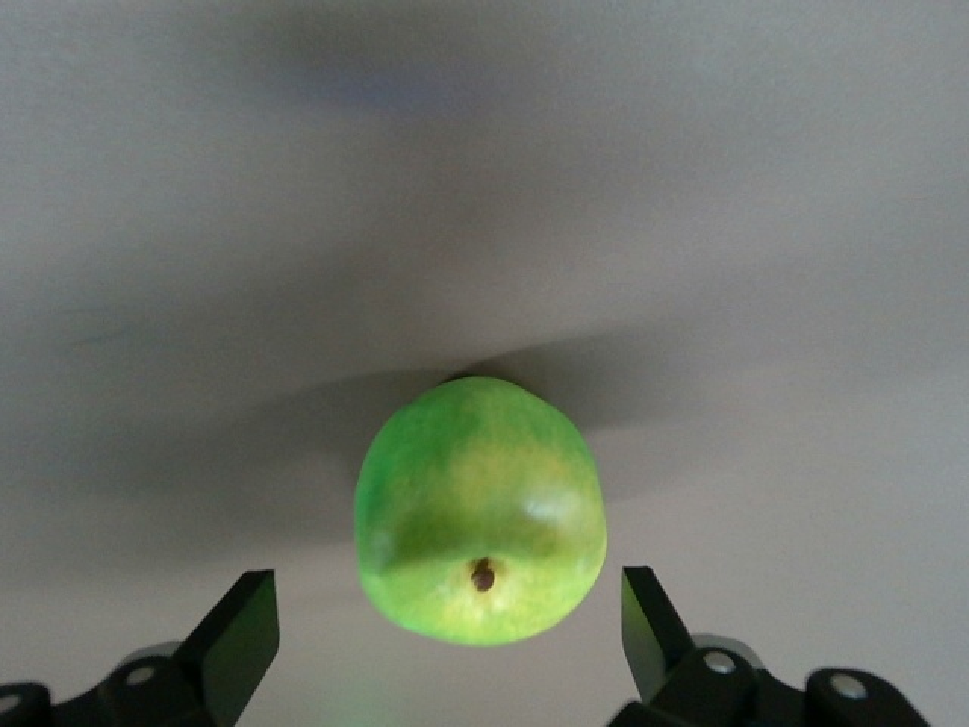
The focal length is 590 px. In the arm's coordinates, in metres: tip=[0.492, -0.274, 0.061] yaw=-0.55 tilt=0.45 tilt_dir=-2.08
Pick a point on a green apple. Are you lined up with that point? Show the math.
Green apple: at (480, 508)
Spot straight below the gripper: (449, 573)
Gap right in the image ≈ 0.009 m
Gap up in the image ≈ 0.020 m
Image right, in the arm's axes = (cos(yaw), sin(yaw)) = (cos(-0.55), sin(-0.55)) = (0.853, -0.523)
Image up, in the arm's axes = (-sin(yaw), cos(yaw)) = (0.523, 0.853)
Move = gap right * image right + gap up * image up = 0.009 * (0.853, -0.523) + 0.020 * (0.523, 0.853) = (0.018, 0.012) m
Goal = tip + move = (0.492, -0.274) + (0.018, 0.012) = (0.510, -0.262) m
Length of the move = sqrt(0.018^2 + 0.012^2) = 0.022 m
Lined up (within 0.02 m)? 0.022 >= 0.02, so no
